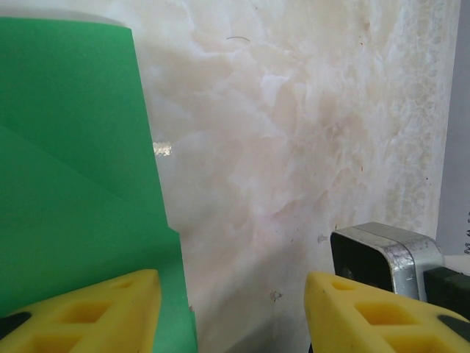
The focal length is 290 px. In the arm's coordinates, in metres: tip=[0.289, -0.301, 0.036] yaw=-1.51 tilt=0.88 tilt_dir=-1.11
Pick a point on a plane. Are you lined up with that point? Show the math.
Plane: at (73, 184)
Where the gripper would land, going straight down: (188, 264)
Error right in the picture ≈ -0.038 m
Error up in the picture ≈ 0.035 m
Picture right, in the arm's axes = (cos(yaw), sin(yaw)) = (cos(-1.51), sin(-1.51)) = (0.061, -0.998)
Picture up, in the arm's axes = (-sin(yaw), cos(yaw)) = (0.998, 0.061)
Move = error right * picture right + error up * picture up = -0.038 * (0.061, -0.998) + 0.035 * (0.998, 0.061) = (0.033, 0.040) m
New position = tip + move = (0.289, -0.301) + (0.033, 0.040) = (0.322, -0.261) m
Distance to move = sqrt(0.033^2 + 0.040^2) = 0.052 m
Lined up (within 0.02 m)? 0.052 >= 0.02, so no
